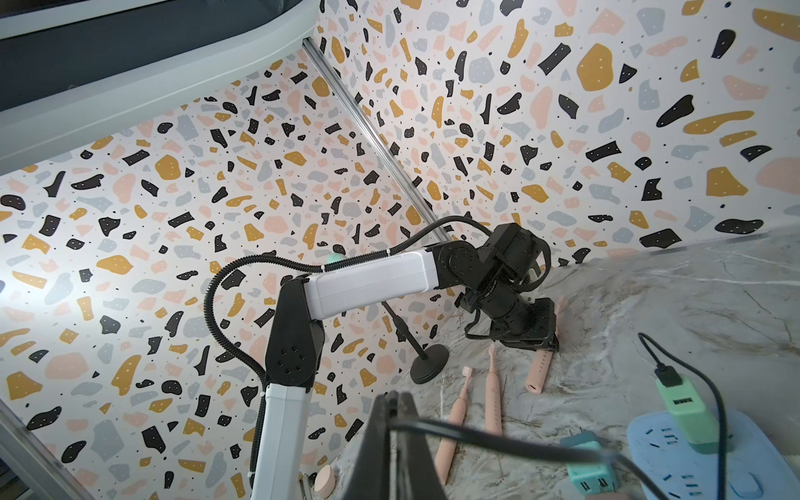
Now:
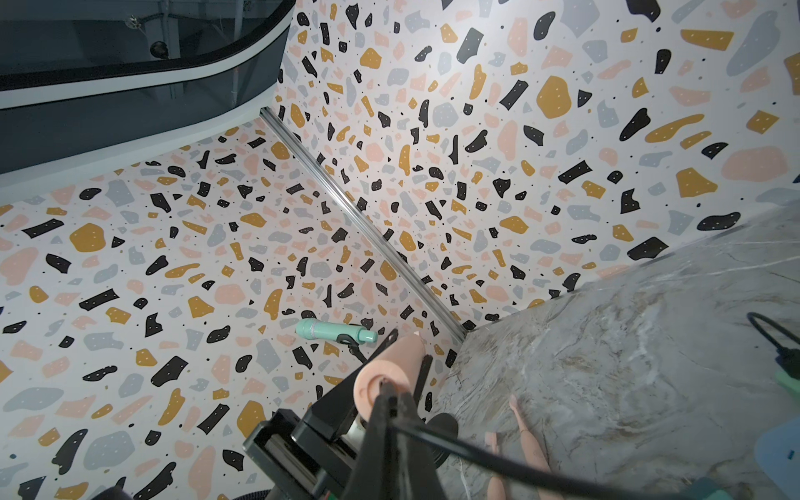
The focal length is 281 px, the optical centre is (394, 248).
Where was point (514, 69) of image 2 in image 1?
[558, 30]
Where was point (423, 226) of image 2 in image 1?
[449, 179]
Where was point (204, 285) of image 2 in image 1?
[256, 215]
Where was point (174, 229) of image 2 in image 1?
[230, 163]
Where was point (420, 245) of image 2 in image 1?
[445, 196]
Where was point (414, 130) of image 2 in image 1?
[449, 82]
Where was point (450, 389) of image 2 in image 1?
[451, 326]
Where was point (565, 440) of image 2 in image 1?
[519, 385]
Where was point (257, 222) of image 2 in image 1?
[298, 161]
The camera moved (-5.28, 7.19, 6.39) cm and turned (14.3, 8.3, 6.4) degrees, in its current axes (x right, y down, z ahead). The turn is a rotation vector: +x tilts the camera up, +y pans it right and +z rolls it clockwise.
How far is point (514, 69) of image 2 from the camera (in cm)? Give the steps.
Same point in image 1: (558, 30)
Lens distortion: small, but non-square pixels can throw off triangulation
Depth ≈ 52.3 cm
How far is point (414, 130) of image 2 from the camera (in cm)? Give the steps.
Same point in image 1: (449, 82)
Lens distortion: small, but non-square pixels can throw off triangulation
Depth ≈ 68.9 cm
